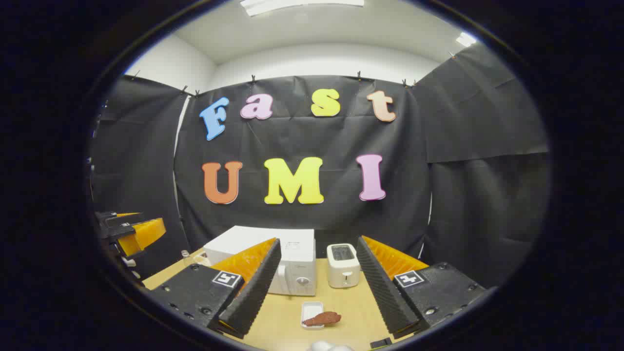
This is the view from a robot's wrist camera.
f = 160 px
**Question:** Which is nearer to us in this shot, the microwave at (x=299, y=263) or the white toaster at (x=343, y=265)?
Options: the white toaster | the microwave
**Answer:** the microwave

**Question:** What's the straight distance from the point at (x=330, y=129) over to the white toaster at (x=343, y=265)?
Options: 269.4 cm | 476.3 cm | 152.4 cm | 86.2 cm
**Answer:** 86.2 cm

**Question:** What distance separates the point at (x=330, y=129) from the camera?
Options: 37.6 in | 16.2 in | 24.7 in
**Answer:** 37.6 in

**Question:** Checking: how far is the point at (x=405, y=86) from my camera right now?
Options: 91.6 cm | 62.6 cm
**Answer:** 91.6 cm

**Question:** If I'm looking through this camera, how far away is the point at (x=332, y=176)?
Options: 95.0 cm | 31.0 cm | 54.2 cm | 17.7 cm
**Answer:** 95.0 cm

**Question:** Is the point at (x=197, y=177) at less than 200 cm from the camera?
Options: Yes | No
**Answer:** Yes

